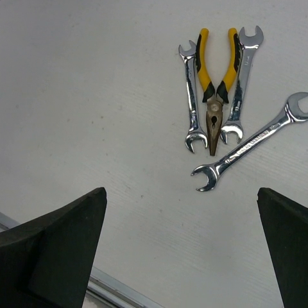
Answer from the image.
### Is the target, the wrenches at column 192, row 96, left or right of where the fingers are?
right

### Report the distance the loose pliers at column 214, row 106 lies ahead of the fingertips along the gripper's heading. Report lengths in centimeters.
around 17.6 centimeters

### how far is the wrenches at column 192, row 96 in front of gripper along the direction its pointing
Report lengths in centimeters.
around 19.7 centimeters

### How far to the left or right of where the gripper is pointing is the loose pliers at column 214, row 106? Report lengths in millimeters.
right: 42 millimeters

